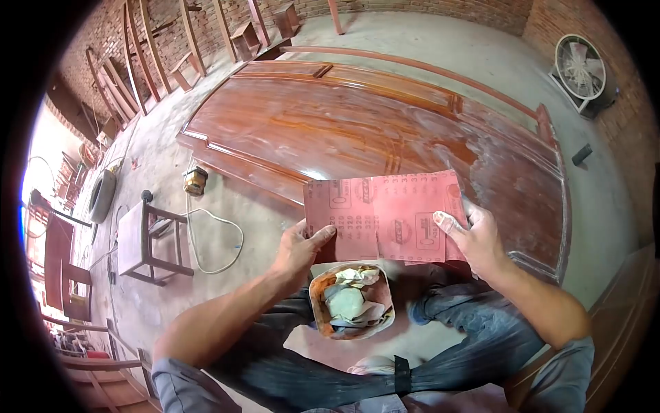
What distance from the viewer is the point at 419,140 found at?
589 millimetres

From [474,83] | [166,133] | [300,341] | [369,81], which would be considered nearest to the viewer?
[300,341]

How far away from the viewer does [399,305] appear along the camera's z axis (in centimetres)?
64.9

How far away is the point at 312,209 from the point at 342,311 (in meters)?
0.388

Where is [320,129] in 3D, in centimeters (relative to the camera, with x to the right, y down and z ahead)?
(-8.4, -25.9, 63.5)

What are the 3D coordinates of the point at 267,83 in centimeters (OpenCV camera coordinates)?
(-35.2, -56.7, 76.8)

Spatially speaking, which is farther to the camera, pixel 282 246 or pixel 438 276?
pixel 438 276

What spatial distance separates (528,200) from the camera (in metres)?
0.493

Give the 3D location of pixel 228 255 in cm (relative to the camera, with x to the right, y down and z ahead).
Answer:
(-49.8, 18.6, 77.4)

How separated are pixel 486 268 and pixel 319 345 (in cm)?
62.4

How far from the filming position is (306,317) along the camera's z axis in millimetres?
560

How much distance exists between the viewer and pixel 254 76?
82.2 cm

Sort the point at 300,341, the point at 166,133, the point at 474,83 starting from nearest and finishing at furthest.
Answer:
the point at 300,341, the point at 474,83, the point at 166,133

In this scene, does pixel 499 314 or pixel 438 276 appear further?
pixel 438 276

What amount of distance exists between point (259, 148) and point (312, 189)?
0.408m

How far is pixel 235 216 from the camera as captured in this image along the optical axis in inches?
32.27

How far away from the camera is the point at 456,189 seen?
10.23 inches

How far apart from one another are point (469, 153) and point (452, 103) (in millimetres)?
246

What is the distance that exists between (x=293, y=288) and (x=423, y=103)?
0.723 metres

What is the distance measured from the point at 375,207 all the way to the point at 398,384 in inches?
13.13

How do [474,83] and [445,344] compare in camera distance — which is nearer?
[445,344]

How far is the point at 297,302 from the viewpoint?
1.775 ft

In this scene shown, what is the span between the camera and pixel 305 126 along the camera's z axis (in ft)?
2.095
